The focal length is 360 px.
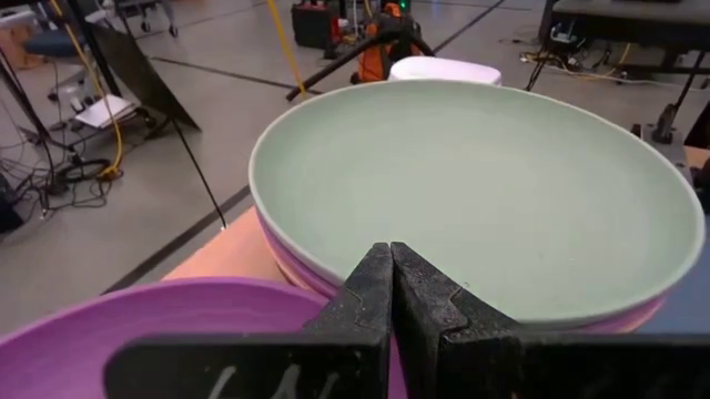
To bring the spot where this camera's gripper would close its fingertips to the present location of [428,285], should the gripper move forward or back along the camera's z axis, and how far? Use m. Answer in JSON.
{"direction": "back", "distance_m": 0.033}

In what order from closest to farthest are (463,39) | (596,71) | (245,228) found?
(245,228)
(596,71)
(463,39)

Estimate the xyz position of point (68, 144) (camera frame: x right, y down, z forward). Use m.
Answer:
(-1.784, -0.363, 2.191)

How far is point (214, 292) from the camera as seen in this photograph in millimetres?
120

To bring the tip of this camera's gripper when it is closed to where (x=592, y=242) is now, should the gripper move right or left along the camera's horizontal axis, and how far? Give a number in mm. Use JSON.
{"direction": "right", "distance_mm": 102}

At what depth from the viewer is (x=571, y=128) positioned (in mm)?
213

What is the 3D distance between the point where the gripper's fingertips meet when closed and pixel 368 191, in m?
0.105

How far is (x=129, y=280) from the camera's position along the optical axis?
58.34 inches

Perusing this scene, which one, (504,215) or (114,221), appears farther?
(114,221)

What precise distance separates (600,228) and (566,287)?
4.3 centimetres

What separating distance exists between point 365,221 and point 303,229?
4.0 centimetres

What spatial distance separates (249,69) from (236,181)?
174.1 cm

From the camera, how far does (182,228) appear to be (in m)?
1.722

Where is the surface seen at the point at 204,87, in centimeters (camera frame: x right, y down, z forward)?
(-131.0, -99.8, 306.0)

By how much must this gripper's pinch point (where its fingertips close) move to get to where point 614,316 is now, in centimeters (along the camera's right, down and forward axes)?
(7.1, 1.7, 0.3)

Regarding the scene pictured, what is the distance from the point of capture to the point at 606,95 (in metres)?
2.683

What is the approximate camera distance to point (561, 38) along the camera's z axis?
78.4 cm

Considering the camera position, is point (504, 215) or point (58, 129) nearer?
point (504, 215)

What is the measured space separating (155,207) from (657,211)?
6.763 feet

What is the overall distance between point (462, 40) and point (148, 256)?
3.448 m

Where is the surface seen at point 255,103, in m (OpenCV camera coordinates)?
(-0.786, -0.771, 2.766)

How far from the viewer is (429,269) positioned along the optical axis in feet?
0.279

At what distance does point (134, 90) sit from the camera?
236.7 centimetres

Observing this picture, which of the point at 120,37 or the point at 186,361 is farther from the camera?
the point at 120,37

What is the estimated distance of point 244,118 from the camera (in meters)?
2.594

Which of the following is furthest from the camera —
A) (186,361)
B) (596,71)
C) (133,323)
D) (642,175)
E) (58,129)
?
(596,71)

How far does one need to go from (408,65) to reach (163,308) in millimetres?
1501
